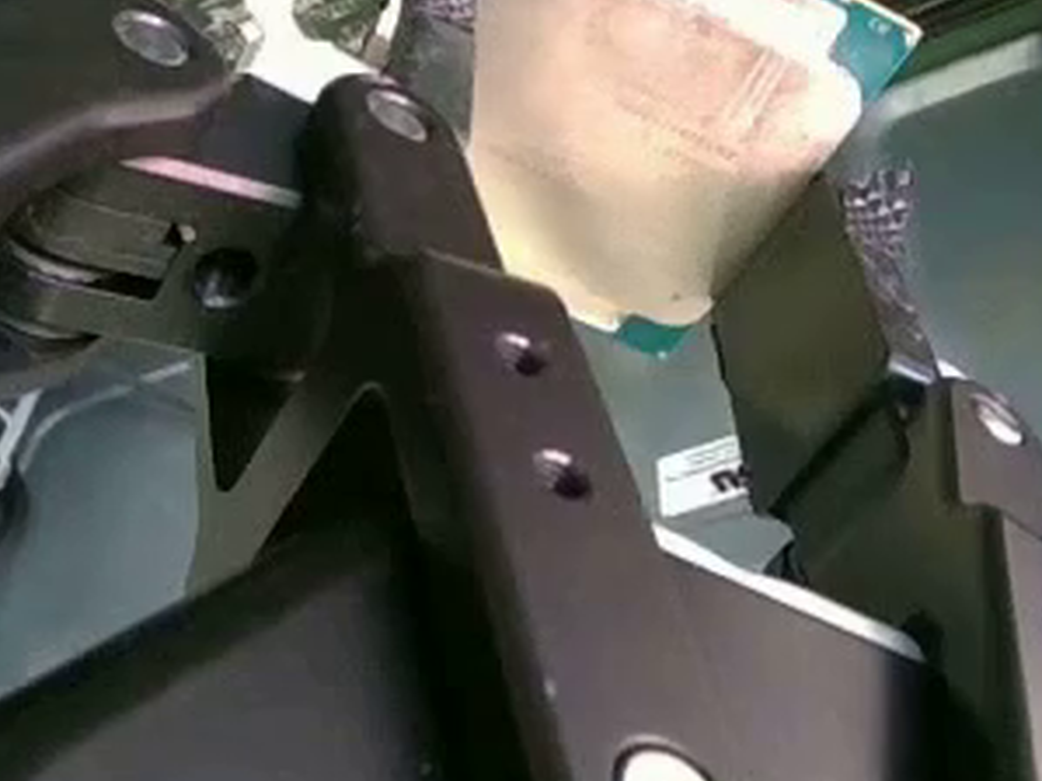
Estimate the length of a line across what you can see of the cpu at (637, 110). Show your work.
Physical span ≈ 3.9 cm
Endpoints: (476, 23), (789, 193)
Span in the image = √((789 - 476)² + (193 - 23)²) = 356 px
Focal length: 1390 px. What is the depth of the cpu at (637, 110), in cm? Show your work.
Depth = focal length · physical span / span in the image = 1390 · 3.9 / 356 = 15.2 cm
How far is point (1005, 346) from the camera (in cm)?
26.4
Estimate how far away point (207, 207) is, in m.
0.102
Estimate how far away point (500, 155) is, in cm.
14.9
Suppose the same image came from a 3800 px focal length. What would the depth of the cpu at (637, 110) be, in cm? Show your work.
Depth = focal length · physical span / span in the image = 3800 · 3.9 / 356 = 41.6 cm
